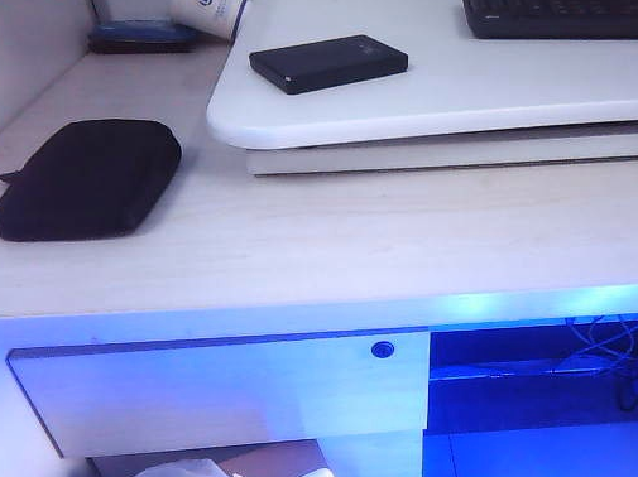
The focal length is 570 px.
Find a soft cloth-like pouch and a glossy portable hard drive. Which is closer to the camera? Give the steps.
Soft cloth-like pouch: at (91, 177), depth ≈ 42.5 cm
Glossy portable hard drive: at (327, 63), depth ≈ 48.5 cm
Comparison: 42.5 < 48.5
Answer: soft cloth-like pouch
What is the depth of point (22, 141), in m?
0.529
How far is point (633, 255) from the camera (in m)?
0.393
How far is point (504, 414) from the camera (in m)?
1.232
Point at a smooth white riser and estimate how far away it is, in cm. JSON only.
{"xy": [514, 87], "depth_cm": 47.8}
